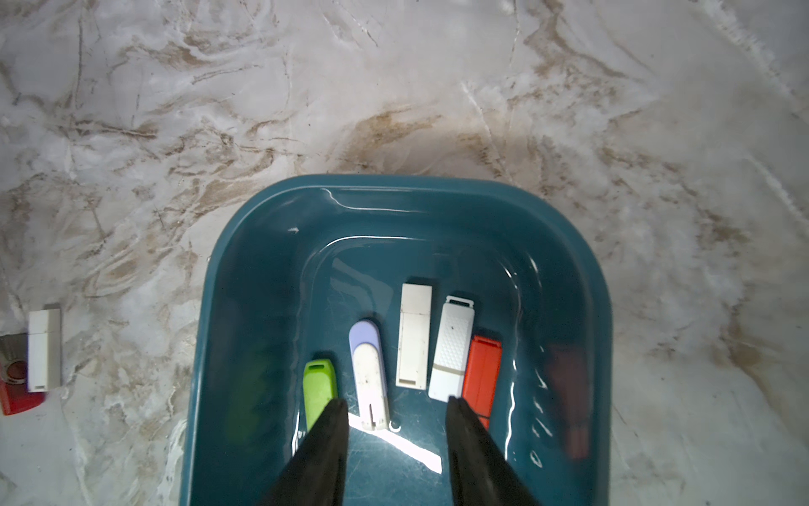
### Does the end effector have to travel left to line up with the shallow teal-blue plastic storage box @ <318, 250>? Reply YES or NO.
YES

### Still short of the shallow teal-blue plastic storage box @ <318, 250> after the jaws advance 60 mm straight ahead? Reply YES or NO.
YES

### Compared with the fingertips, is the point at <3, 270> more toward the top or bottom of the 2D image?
top

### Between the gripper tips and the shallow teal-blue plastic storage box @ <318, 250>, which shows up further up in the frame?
the shallow teal-blue plastic storage box @ <318, 250>

